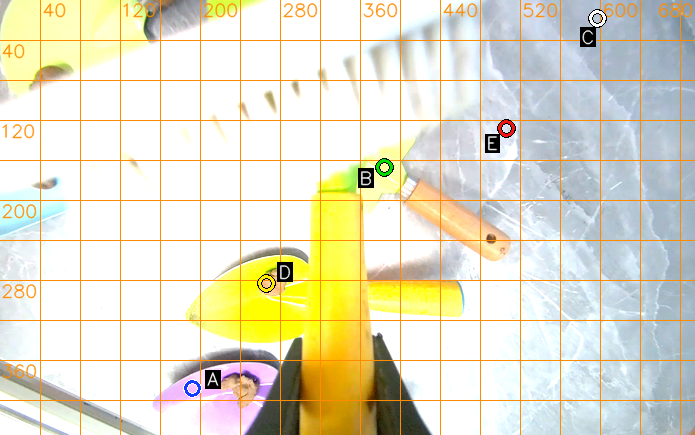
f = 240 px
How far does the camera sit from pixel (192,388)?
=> ~20.4 cm
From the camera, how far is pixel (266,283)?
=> ~19.6 cm
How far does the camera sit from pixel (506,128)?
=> ~20.0 cm
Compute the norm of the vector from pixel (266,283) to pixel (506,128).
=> ~22.9 cm
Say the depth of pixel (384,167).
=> ~19.0 cm
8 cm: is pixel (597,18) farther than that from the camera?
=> yes
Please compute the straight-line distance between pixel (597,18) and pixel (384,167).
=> ~20.1 cm
